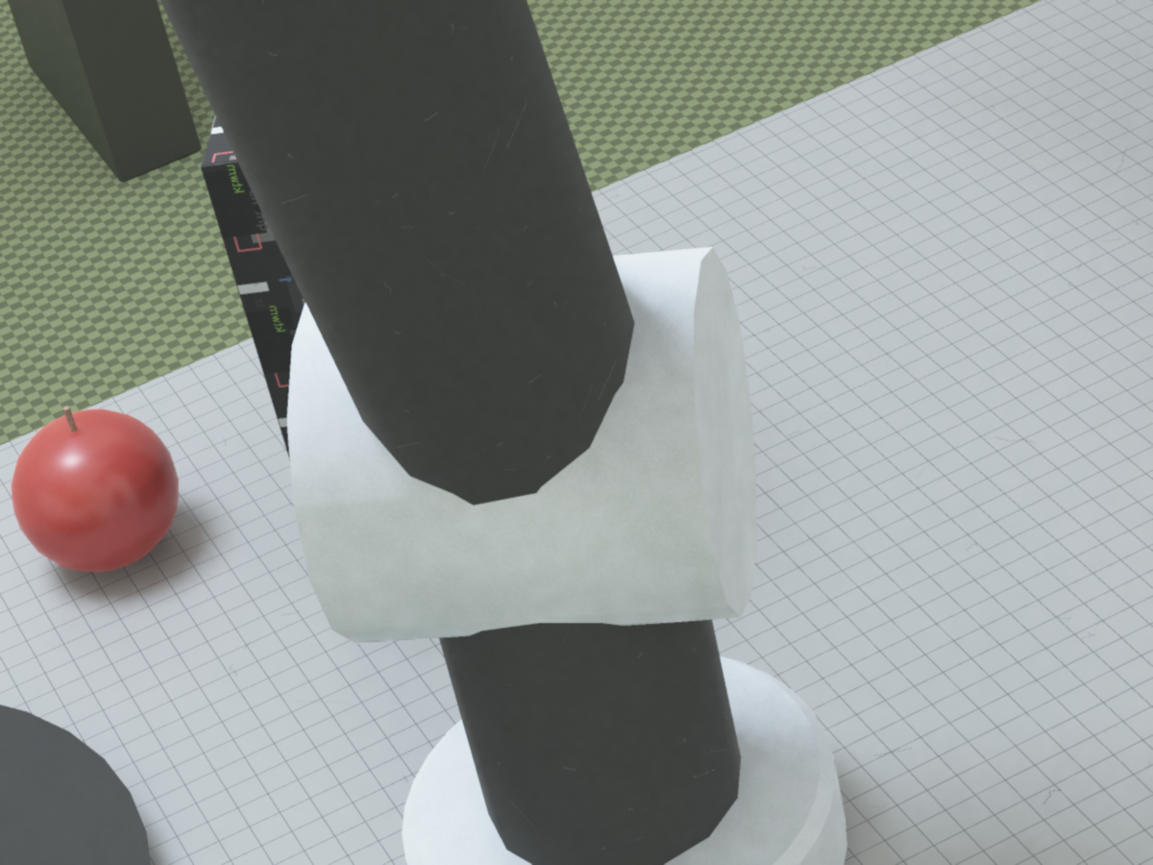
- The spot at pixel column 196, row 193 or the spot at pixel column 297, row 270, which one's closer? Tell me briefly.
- It looks like the spot at pixel column 297, row 270 is nearer.
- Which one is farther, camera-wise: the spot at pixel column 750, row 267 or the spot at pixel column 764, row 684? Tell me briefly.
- The spot at pixel column 750, row 267 is the more distant one.
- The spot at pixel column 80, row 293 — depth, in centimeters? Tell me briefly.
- Close to 262.5 cm.
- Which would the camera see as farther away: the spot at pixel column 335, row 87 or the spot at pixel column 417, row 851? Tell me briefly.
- It would be the spot at pixel column 417, row 851.
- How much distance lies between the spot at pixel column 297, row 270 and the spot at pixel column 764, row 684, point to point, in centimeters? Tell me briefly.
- My estimate is 27.0 cm.
